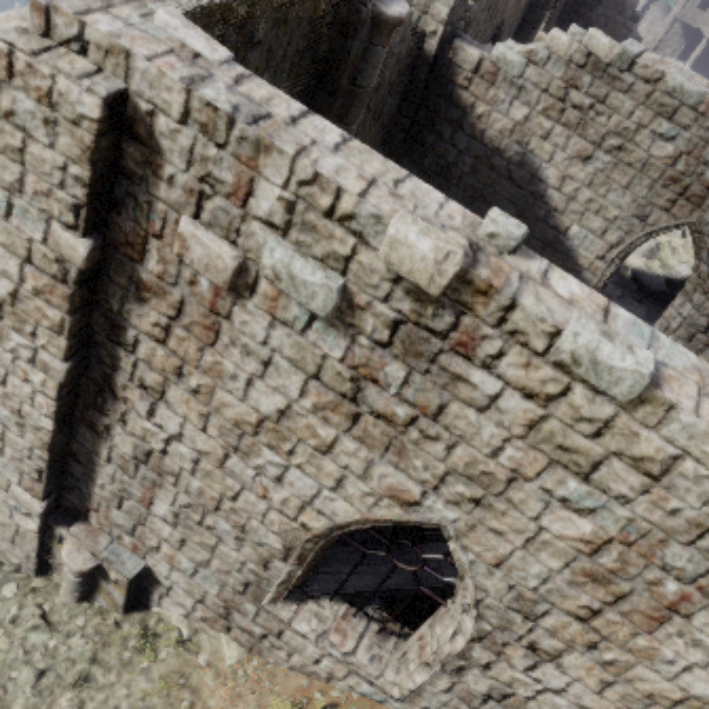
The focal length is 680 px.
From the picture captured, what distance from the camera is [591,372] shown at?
4.87 metres

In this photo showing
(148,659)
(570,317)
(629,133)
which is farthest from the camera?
(629,133)

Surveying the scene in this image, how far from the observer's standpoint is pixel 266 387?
22.3 ft

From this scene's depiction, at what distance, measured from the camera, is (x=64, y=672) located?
10.1 m

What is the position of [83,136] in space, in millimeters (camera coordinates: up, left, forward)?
(1805, 2161, 5677)

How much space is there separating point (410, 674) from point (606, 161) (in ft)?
33.8

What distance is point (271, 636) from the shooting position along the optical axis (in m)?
9.54

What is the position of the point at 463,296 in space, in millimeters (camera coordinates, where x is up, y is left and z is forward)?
(463, -864, 5125)

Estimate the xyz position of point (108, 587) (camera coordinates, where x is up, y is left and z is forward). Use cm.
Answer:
(-324, 338, 1047)

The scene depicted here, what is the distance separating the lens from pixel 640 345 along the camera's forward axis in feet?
16.5

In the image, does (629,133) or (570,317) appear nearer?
(570,317)

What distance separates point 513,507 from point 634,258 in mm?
15720

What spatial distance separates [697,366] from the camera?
5111mm

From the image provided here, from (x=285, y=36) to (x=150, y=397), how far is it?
456cm

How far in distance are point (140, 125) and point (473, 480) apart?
4230mm

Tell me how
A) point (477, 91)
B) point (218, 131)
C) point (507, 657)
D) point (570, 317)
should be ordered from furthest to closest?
1. point (477, 91)
2. point (507, 657)
3. point (218, 131)
4. point (570, 317)

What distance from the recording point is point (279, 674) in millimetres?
9845

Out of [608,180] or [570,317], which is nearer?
[570,317]

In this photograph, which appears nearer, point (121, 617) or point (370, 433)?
point (370, 433)

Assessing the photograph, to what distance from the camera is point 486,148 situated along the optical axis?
14.4 m

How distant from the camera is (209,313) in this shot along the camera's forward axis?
662 cm

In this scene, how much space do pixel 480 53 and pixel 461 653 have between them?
11056 mm

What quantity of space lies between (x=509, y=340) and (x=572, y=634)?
3.44 meters
